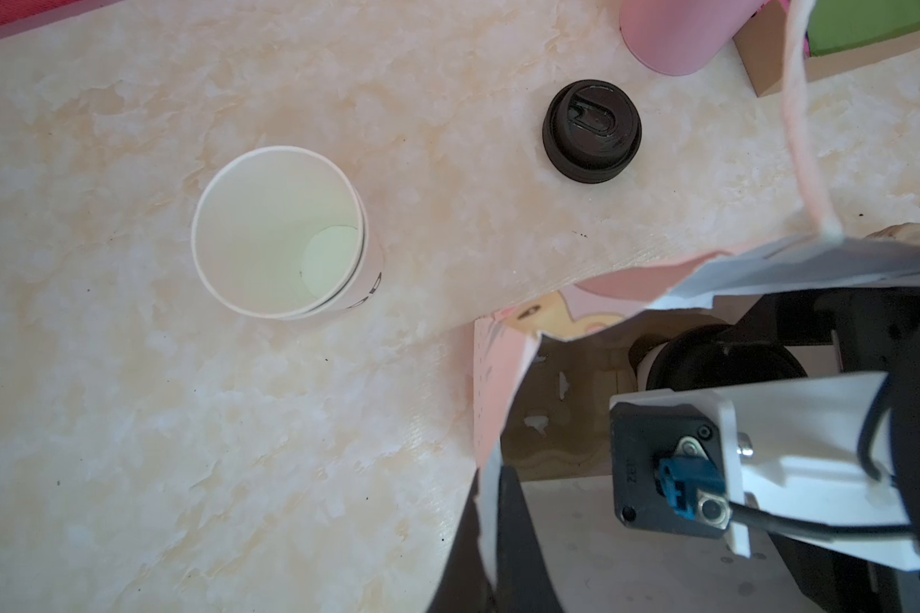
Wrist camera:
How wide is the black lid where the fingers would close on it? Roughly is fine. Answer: ~9 cm
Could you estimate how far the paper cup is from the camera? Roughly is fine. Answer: ~28 cm
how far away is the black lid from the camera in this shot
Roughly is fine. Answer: ~34 cm
